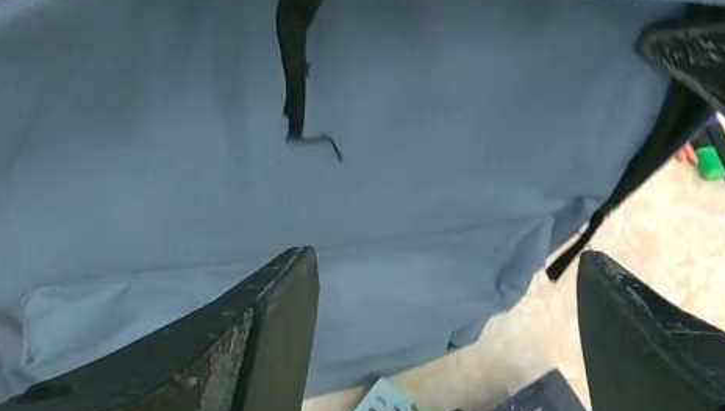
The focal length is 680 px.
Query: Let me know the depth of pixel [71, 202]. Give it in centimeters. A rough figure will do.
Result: Around 22 cm
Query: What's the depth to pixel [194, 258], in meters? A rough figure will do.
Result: Around 0.26 m
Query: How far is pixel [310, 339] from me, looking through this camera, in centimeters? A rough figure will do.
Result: Around 15 cm
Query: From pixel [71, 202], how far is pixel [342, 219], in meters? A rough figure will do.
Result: Around 0.10 m
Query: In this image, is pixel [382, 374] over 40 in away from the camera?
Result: Nope
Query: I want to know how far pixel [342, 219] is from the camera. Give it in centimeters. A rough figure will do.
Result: Around 27 cm
